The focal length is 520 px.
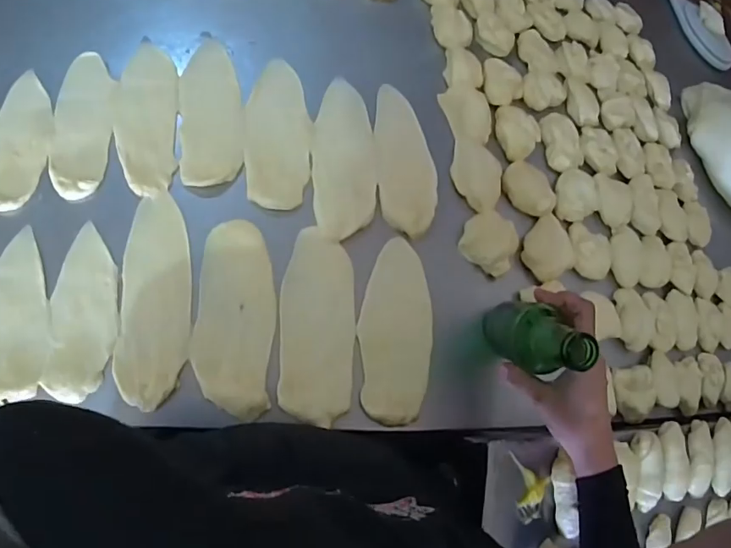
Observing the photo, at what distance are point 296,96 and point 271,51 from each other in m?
0.07

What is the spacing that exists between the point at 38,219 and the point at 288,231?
0.27 m

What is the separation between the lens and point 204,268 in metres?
0.50

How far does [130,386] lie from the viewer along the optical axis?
450 mm

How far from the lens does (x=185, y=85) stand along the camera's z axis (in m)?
0.54

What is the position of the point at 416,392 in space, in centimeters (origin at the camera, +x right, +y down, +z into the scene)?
(5.4, 11.5, 51.5)

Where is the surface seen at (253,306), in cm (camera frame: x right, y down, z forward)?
(-11.0, 3.2, 50.3)

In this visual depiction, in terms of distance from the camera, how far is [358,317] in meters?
0.53

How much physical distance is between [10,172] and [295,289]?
34.1 centimetres

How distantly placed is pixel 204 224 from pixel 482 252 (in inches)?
11.61

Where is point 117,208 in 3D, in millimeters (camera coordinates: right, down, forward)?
(-252, -73, 493)

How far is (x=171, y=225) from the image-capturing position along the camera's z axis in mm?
504

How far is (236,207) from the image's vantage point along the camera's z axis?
52.2cm

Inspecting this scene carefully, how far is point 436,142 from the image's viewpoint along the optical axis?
59.3cm

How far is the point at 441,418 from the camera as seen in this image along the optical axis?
0.52m

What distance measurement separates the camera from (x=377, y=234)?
54.9 centimetres
